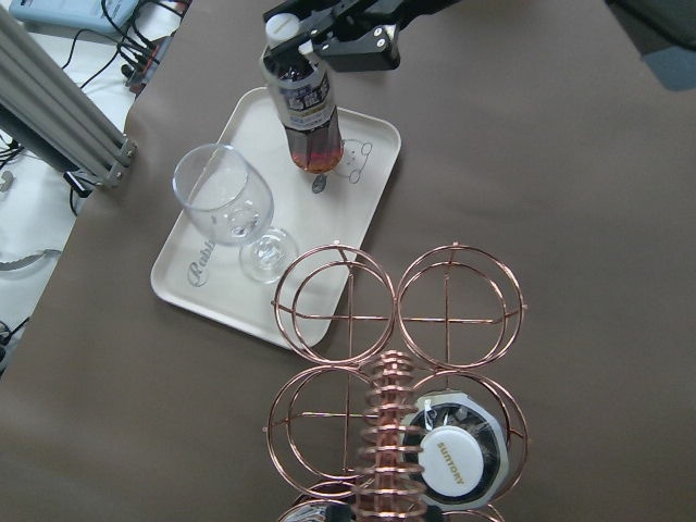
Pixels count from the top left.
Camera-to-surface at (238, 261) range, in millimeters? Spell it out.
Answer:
Five hundred ninety-seven millimetres
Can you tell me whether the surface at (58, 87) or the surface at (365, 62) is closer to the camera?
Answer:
The surface at (365, 62)
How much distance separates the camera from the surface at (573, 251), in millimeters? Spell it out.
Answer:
Five hundred seventy-two millimetres
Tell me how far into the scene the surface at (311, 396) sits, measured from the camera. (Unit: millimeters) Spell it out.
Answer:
Five hundred forty-three millimetres
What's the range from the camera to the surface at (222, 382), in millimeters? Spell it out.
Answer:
Five hundred fifty-five millimetres
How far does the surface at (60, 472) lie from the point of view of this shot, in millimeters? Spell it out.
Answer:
Five hundred thirty-six millimetres
